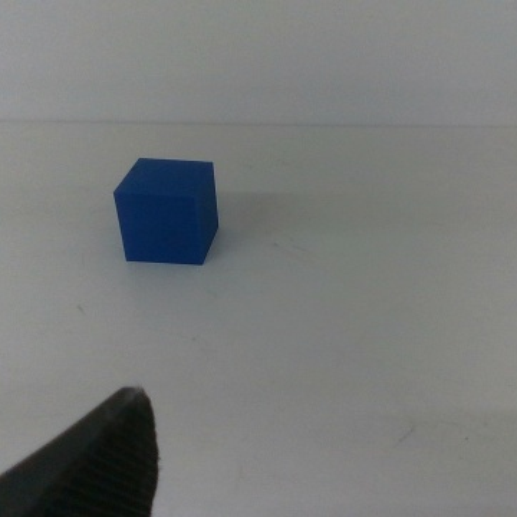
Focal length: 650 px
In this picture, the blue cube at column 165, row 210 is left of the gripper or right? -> left
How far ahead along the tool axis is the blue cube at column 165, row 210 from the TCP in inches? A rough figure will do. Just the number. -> 11
